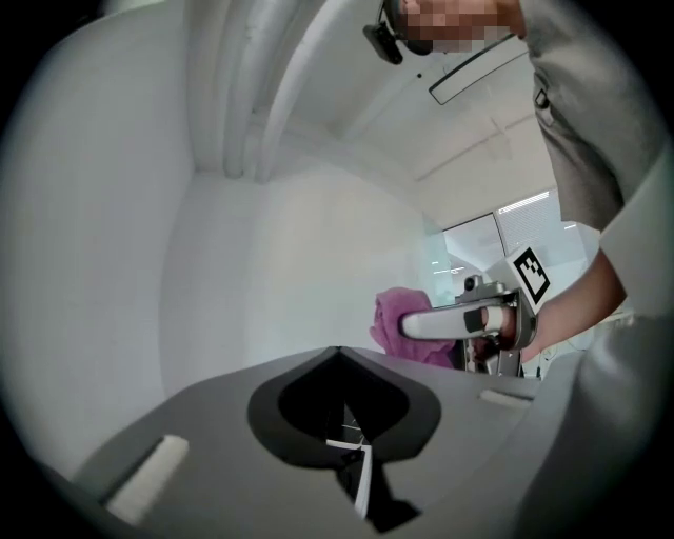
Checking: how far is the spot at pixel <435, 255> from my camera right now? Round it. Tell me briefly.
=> The distance between the lens and the spot at pixel <435, 255> is 2.2 metres.
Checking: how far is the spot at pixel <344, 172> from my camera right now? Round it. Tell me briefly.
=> The distance between the lens and the spot at pixel <344, 172> is 1.5 metres.
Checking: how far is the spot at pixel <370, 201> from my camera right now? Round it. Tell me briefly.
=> The distance between the lens and the spot at pixel <370, 201> is 1.6 metres.
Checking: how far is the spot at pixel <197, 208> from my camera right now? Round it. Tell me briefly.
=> The distance between the lens and the spot at pixel <197, 208> is 0.8 metres.
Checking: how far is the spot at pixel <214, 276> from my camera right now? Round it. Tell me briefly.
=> The distance between the lens and the spot at pixel <214, 276> is 0.8 metres.
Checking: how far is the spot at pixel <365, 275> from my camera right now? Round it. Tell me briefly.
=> The distance between the lens and the spot at pixel <365, 275> is 1.3 metres.
